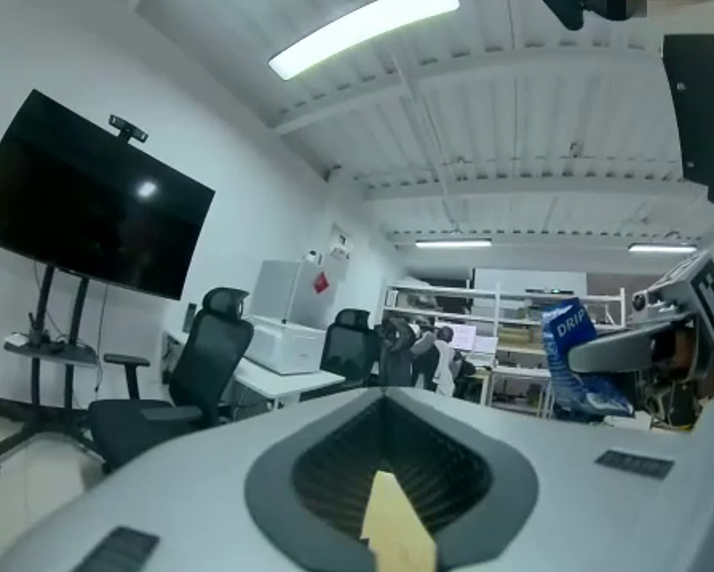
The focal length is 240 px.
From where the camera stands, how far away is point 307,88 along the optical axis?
2.10 metres

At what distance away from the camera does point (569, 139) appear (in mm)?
1762

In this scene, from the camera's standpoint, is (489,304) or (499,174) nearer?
(499,174)

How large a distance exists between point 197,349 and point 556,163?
4006mm

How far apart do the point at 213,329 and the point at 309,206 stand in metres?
2.42

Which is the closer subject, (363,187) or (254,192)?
(254,192)

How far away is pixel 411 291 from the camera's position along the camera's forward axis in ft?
17.50

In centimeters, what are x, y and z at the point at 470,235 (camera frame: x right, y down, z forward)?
(246.6, -108.2, 478.3)

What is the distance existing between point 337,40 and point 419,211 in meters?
3.49

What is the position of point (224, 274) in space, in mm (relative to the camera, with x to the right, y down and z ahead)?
(-1336, -102, 2303)

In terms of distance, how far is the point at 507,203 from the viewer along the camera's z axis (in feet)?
11.01

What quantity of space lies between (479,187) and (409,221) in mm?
1976

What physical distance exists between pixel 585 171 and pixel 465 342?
10.711 ft

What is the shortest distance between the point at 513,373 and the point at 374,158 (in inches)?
158.44

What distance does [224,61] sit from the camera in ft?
5.76

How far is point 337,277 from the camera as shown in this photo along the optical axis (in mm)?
3645

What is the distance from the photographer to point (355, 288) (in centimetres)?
424.4

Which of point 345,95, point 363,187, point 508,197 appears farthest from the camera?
point 363,187

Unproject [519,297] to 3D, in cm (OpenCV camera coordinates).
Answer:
(313.7, 28.9, 403.7)

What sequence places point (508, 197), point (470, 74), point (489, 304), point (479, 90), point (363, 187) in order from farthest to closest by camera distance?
point (489, 304) > point (363, 187) > point (508, 197) > point (479, 90) > point (470, 74)

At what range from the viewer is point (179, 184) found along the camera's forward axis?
138.0 centimetres

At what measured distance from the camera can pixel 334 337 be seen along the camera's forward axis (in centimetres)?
240.0

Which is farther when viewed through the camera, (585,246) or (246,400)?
(585,246)
